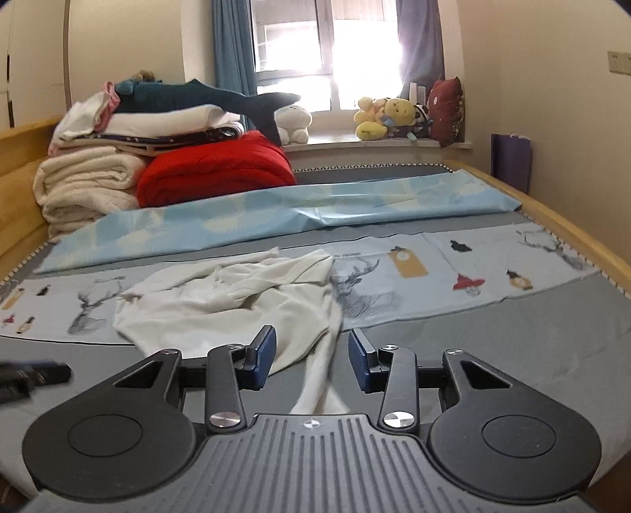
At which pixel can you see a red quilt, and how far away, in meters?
(213, 174), 0.928 meters

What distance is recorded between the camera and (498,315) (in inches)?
17.93

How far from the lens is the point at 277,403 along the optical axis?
1.180ft

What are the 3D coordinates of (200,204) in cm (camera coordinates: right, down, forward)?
(-38.1, -20.7, 94.5)

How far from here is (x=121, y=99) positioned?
0.936m

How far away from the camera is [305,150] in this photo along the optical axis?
1441mm

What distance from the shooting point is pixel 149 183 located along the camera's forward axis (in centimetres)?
91.5

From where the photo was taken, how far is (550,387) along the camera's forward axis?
0.973 ft

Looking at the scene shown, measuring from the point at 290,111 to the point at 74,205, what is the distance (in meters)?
1.140

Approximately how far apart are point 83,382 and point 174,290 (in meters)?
0.301

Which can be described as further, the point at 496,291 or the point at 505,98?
the point at 505,98

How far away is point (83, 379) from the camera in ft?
1.254

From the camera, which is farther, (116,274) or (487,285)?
(116,274)

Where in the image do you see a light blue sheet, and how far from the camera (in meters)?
(276, 213), 0.899 meters

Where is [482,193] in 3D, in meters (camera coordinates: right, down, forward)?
(0.630, -0.265, 0.944)

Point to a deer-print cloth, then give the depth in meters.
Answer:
(434, 276), 0.587 meters

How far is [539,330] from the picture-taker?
1.315 ft

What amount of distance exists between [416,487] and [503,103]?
174.7 centimetres

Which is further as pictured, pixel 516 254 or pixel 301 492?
pixel 516 254

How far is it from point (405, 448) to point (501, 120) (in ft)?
5.701
